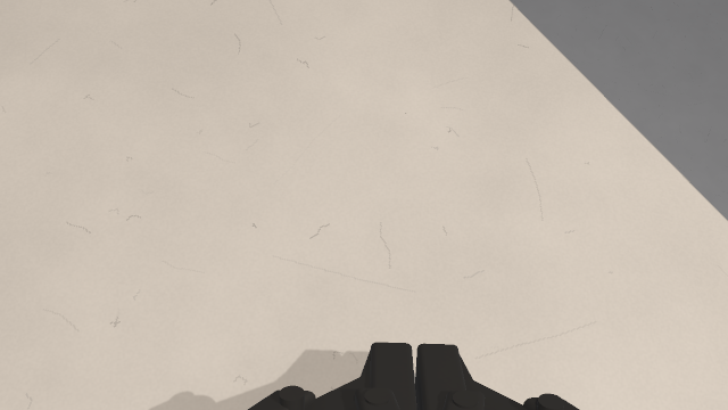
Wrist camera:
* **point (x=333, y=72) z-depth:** 20.3 cm
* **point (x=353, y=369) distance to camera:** 16.3 cm
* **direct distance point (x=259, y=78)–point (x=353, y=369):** 8.7 cm
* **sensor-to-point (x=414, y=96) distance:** 20.1 cm
